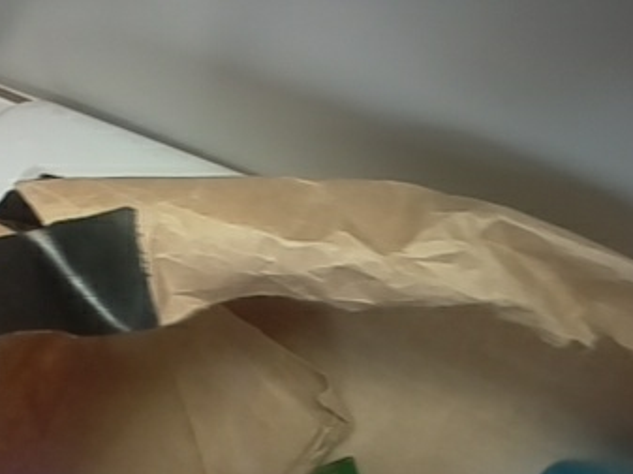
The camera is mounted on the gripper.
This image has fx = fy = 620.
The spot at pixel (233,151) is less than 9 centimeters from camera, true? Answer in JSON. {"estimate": false}
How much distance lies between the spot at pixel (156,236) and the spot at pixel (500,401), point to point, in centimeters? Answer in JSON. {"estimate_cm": 14}
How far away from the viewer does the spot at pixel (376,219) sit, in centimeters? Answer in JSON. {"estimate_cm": 12}
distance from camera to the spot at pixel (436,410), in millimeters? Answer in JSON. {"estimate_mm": 208}
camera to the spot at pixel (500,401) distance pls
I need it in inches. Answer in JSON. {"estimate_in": 8}
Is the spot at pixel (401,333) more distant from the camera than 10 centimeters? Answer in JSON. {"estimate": true}
